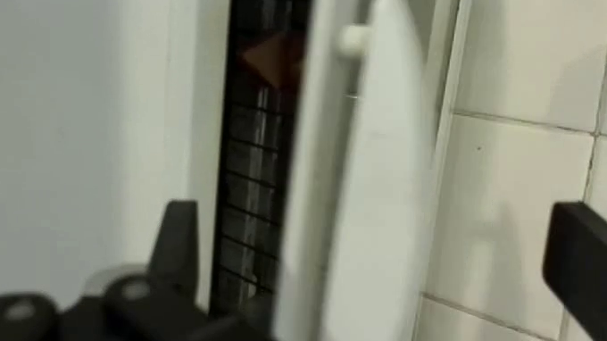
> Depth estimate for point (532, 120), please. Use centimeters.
roughly 34.0 cm
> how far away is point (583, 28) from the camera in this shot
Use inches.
roughly 12.6 in
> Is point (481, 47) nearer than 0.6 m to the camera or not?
yes
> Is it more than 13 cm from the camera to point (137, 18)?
yes
